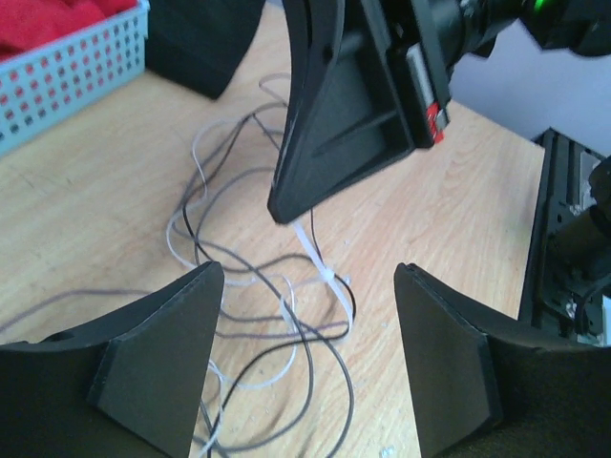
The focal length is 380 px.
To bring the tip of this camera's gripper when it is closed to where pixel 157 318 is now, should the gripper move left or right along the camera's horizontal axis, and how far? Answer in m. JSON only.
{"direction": "left", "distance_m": 0.029}

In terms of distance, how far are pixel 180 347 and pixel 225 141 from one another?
0.36m

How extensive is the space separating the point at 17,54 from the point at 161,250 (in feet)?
0.69

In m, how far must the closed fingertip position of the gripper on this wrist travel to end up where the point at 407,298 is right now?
0.05

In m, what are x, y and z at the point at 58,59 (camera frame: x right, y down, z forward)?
(-0.224, -0.155, 0.336)

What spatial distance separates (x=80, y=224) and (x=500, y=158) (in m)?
0.56

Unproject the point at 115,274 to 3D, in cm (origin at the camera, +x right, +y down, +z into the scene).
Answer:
(-15.4, 3.6, 30.1)

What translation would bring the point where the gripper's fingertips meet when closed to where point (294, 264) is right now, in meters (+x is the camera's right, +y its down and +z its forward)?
(-0.004, 0.015, 0.201)

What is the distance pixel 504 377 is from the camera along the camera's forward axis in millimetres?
64

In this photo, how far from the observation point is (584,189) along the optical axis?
0.56 m

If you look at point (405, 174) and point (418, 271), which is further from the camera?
point (405, 174)

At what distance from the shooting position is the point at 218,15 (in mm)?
564

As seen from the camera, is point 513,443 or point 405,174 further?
point 405,174

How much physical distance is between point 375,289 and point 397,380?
0.276 ft

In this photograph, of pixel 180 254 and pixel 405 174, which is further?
pixel 405 174

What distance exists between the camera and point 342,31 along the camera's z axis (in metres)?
0.17

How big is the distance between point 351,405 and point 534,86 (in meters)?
0.62

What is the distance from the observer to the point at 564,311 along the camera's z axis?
386 mm

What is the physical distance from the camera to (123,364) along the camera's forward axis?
0.237 feet

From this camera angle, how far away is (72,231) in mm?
313

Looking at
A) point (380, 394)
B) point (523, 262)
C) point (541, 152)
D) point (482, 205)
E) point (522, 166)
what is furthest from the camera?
point (541, 152)

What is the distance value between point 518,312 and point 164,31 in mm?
525

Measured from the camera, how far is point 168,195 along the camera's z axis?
362 mm

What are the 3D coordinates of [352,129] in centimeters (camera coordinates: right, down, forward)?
(2.4, -5.1, 19.0)

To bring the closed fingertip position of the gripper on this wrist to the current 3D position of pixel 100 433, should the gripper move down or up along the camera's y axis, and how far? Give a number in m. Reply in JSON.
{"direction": "down", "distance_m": 0.020}

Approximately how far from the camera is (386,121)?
0.20m

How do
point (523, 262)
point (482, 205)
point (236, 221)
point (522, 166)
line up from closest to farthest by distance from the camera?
point (236, 221), point (523, 262), point (482, 205), point (522, 166)
